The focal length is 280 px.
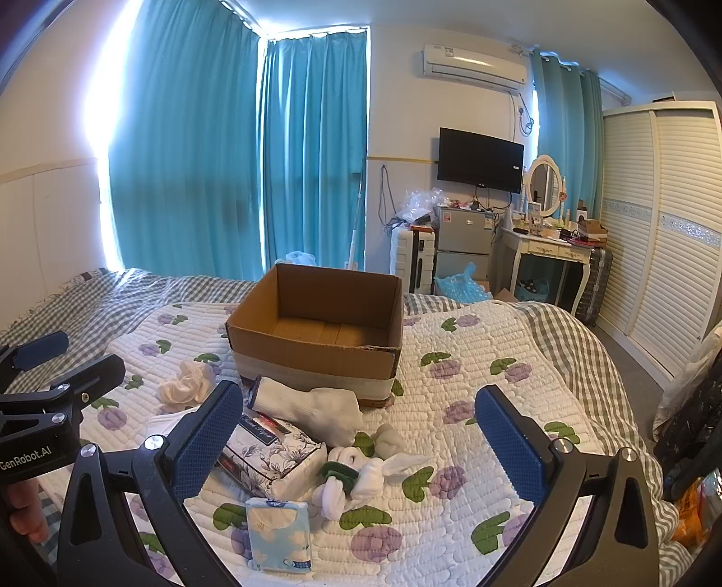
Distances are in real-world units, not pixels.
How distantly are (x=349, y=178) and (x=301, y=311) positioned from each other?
192.2 centimetres

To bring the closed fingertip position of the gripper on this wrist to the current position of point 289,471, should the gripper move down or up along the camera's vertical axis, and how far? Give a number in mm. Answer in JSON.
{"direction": "down", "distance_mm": 109}

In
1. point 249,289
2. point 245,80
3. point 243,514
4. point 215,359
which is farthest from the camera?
point 245,80

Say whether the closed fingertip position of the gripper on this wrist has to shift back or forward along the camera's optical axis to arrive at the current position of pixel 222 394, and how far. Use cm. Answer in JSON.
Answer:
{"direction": "back", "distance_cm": 3.9}

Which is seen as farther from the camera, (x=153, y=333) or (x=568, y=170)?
(x=568, y=170)

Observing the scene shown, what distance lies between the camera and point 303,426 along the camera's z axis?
0.895ft

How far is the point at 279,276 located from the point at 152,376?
282mm

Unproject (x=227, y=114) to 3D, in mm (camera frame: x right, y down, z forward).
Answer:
(-915, -1303, 1430)

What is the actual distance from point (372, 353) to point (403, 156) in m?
2.034

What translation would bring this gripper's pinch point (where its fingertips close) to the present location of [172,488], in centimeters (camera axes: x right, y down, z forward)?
(-5.2, 1.4, -7.9)

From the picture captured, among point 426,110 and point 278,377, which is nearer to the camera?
point 278,377

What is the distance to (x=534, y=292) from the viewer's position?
1.825 metres

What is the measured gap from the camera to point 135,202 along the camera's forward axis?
898mm

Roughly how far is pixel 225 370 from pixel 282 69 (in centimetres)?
254.6

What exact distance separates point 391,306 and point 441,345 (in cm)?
10.9

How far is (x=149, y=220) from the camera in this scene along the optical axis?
40.00 inches

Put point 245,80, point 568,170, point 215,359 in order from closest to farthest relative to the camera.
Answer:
point 215,359 → point 245,80 → point 568,170

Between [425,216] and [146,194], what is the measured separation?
167.0 centimetres

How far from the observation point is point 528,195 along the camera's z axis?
5.956 feet

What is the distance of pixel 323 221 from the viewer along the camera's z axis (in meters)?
2.237

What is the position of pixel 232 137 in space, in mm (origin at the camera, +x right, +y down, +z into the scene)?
(-908, -1183, 1577)

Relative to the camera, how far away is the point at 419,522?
0.660 feet

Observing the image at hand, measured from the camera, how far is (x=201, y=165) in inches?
52.03

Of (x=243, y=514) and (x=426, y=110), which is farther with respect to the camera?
(x=426, y=110)

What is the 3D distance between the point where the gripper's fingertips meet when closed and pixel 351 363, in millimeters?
190

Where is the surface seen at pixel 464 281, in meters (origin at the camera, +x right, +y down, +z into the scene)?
(0.622, -0.129, 1.578)

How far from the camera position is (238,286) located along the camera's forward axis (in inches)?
25.40
